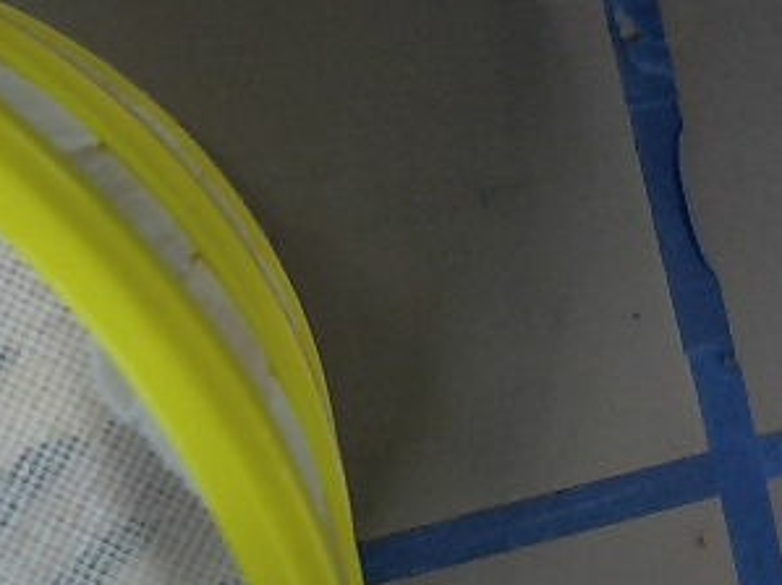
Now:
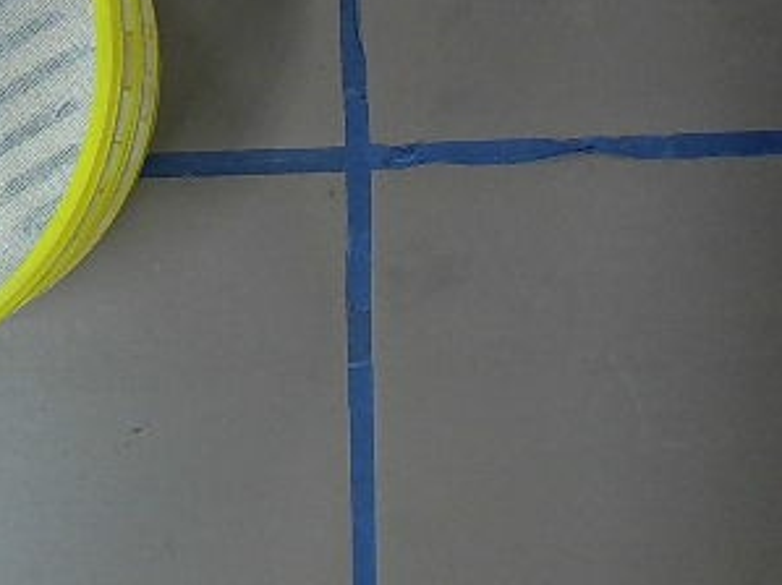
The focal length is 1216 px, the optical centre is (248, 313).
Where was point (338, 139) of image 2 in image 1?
[695, 438]
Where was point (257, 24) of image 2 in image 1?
[497, 266]
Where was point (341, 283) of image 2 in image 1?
out of view
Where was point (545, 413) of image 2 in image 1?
out of view
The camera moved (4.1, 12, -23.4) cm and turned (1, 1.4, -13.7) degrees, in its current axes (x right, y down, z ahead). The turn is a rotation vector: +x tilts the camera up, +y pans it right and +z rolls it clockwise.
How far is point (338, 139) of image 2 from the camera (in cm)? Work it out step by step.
In image 1: (695, 438)
Lens distortion: small
Corrected for the turn = (695, 438) rotated by (-1, -1.4, 13.7) degrees = (619, 556)
Parallax in y = 556 − 139 = 417 px
Pixels from centre = 556 − 313 = 243 px
Depth = (focal length × move down − pixels from centre × move ahead) / parallax = (1216 × 12 − 243 × (-23.4)) / 417 = (14592 − (-5686.2)) / 417 = 20278.2 / 417 = 48.6 cm
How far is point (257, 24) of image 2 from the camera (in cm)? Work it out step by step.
In image 1: (497, 266)
Lens distortion: small
Corrected for the turn = (497, 266) rotated by (-1, -1.4, 13.7) degrees = (468, 344)
Parallax in y = 344 − 24 = 320 px
Pixels from centre = 344 − 313 = 31 px
Depth = (focal length × move down − pixels from centre × move ahead) / parallax = (1216 × 12 − 31 × (-23.4)) / 320 = (14592 − (-725.4)) / 320 = 15317.4 / 320 = 47.9 cm
